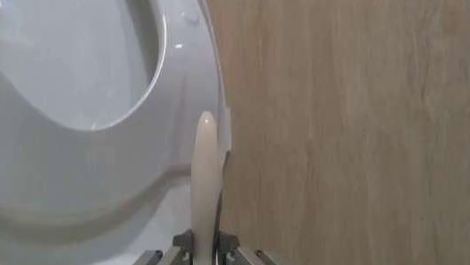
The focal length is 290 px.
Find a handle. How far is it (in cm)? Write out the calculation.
Pixel: (205, 169)
Edges: (190, 193), (221, 194)
Span in the image = sqrt((221 - 190)**2 + (194 - 193)**2) = 31 px
Actual span ~ 1.9 cm
Depth = focal length * actual span / span in the image = 290 * 1.9 / 31 = 17.8 cm
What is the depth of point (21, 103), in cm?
23.0
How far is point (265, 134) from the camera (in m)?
0.73
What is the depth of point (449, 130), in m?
0.48
